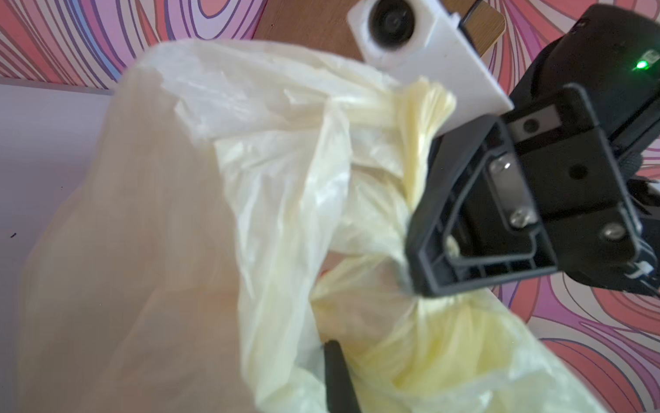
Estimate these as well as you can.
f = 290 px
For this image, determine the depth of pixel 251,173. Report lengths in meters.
0.063

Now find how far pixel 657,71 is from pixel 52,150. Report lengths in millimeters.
512

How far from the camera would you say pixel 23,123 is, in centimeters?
32.3

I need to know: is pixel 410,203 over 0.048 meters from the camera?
Yes

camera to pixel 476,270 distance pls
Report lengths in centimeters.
9.8

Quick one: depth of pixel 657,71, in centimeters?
14.6

